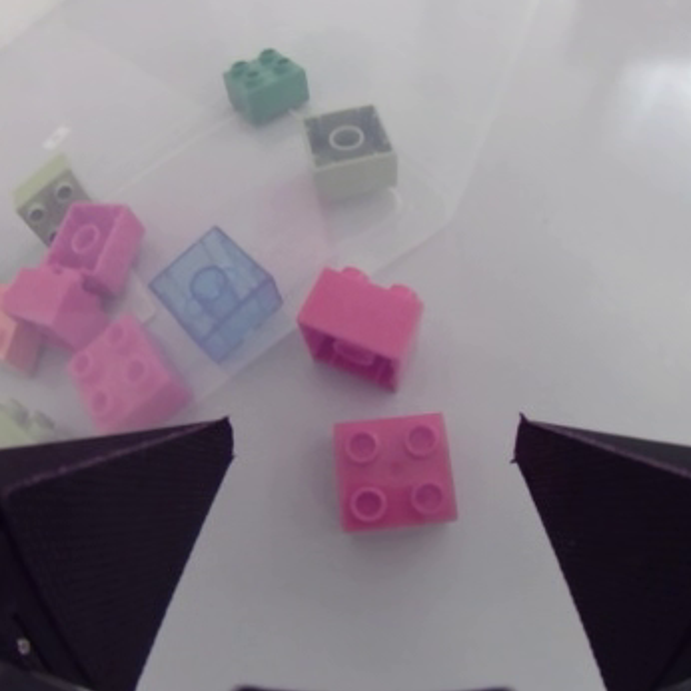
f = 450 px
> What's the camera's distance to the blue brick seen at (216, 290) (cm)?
approximately 14.0 cm
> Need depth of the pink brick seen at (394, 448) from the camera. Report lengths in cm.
approximately 12.0 cm
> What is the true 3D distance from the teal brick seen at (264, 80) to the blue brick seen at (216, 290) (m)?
approximately 0.118 m
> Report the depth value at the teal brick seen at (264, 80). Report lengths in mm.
approximately 193 mm
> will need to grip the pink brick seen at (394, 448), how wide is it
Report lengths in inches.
approximately 1.2 in
